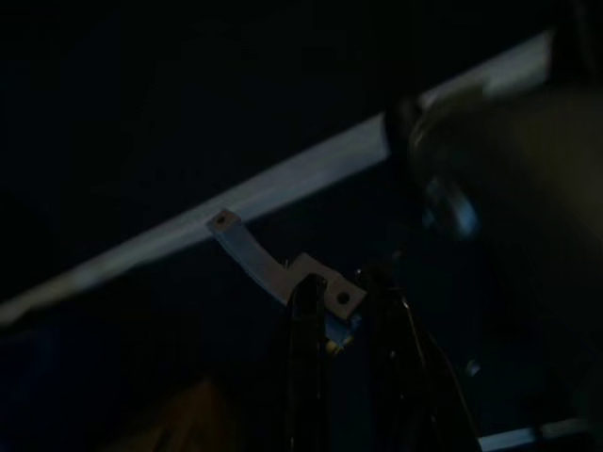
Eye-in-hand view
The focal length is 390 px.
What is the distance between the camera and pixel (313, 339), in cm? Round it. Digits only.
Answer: 8
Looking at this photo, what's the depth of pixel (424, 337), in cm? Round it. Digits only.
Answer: 8
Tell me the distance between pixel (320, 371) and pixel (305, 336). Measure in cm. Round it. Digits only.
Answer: 1
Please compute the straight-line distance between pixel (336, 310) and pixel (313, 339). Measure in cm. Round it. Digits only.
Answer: 2
